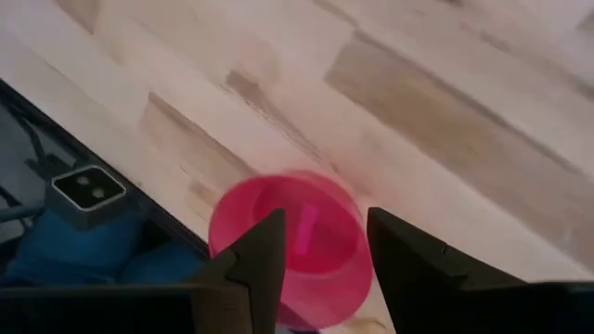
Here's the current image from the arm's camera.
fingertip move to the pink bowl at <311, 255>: left by 0.5 cm, down by 10.2 cm, forward by 11.6 cm
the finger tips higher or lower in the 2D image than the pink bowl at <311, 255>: higher
